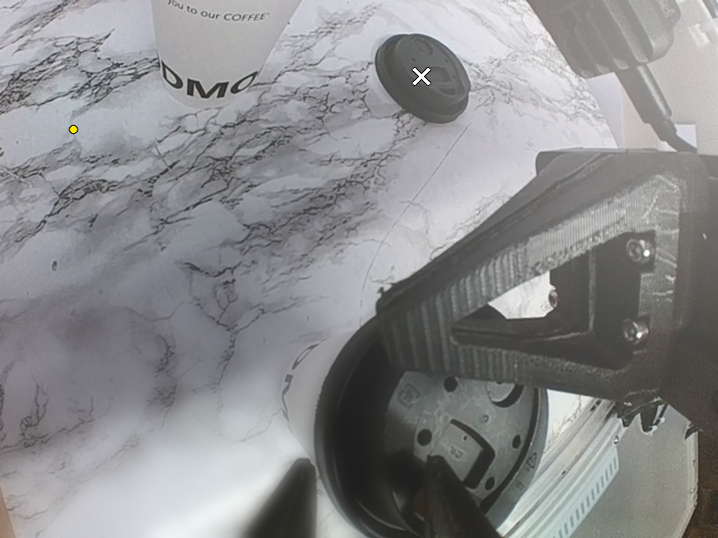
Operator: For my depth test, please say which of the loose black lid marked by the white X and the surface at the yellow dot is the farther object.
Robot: loose black lid marked by the white X
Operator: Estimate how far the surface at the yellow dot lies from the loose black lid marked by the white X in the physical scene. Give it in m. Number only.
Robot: 0.244
